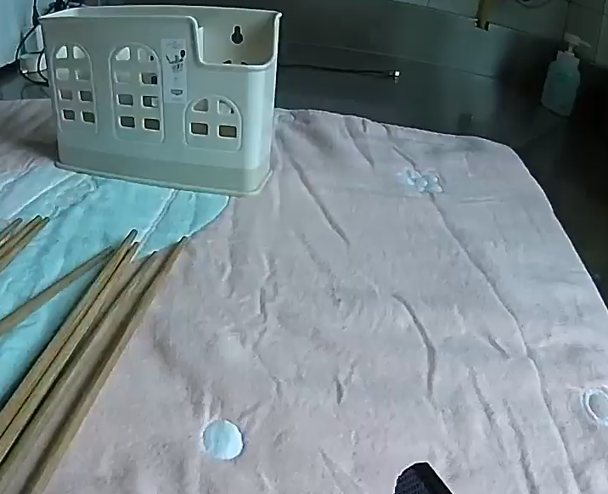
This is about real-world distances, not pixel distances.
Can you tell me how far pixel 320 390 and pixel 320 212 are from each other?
0.18 m

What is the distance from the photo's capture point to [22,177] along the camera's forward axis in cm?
41.7

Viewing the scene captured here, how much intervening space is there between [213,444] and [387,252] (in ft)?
0.66

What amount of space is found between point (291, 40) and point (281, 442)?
0.99m

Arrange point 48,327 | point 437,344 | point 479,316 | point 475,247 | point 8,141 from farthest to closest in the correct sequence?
point 8,141
point 475,247
point 479,316
point 437,344
point 48,327

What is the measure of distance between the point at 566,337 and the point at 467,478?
150 mm

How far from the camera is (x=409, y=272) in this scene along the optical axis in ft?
1.17

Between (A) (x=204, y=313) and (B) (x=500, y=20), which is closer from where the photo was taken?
(A) (x=204, y=313)

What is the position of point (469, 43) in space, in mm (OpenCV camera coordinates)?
(379, -445, 1050)

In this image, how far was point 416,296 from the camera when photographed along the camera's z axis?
33.7cm

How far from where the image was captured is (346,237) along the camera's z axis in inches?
15.16

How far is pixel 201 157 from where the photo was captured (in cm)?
40.7

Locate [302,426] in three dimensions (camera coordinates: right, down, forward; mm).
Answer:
(1, 85, 240)

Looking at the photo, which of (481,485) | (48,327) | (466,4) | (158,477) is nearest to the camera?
(158,477)

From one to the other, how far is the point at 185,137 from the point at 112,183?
0.08 m

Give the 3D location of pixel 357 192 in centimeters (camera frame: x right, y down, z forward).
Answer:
(4.7, -4.7, 45.1)

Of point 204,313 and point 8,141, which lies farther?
point 8,141

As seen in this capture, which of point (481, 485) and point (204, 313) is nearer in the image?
point (481, 485)

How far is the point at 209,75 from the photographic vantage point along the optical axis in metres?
0.37

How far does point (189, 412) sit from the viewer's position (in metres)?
0.24

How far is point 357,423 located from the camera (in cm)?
24.6

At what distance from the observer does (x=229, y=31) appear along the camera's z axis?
40.5 cm

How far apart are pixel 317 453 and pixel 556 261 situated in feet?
0.96
